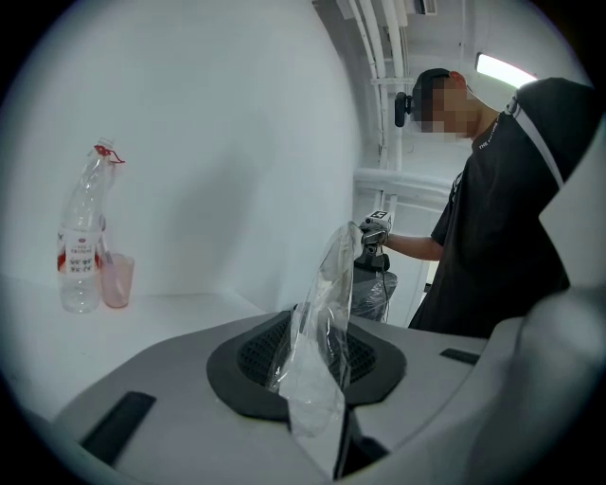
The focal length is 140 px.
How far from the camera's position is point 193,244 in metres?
0.336

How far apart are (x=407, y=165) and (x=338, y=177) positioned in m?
1.259

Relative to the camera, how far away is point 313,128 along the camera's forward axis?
0.674m

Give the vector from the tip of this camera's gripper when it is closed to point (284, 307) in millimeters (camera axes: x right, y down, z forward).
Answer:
(-118, 344, 721)

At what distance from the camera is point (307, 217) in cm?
82.9

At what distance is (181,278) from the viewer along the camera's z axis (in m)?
0.317

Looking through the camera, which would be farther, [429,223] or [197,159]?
[429,223]

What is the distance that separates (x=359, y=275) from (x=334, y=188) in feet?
2.397

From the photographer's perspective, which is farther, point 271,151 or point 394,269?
point 394,269

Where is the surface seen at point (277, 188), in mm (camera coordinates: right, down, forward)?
(-102, -223, 570)

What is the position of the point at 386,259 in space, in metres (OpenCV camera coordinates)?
(0.658, 0.129, 1.024)

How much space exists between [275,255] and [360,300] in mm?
720

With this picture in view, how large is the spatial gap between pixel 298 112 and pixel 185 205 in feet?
2.093

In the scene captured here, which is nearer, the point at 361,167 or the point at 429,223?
the point at 429,223

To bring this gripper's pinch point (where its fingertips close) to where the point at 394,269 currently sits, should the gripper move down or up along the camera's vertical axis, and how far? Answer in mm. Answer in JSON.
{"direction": "down", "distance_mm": 280}

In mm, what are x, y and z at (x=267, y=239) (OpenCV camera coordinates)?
(-145, -14, 586)

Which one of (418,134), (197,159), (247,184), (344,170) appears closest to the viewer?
(197,159)

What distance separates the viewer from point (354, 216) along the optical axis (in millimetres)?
1951

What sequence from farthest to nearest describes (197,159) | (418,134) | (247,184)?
(418,134) > (247,184) > (197,159)

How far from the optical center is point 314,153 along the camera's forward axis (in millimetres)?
744

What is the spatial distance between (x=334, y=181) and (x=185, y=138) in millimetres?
1021

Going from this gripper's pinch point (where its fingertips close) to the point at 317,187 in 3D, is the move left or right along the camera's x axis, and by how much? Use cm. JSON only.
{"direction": "right", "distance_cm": 8.7}

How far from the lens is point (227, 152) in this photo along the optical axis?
34.9 centimetres

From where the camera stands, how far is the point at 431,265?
5.054 ft

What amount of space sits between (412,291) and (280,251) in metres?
1.730

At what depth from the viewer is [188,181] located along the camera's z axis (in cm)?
28.6

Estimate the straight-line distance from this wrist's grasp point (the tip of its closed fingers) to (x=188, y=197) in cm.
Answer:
38.6
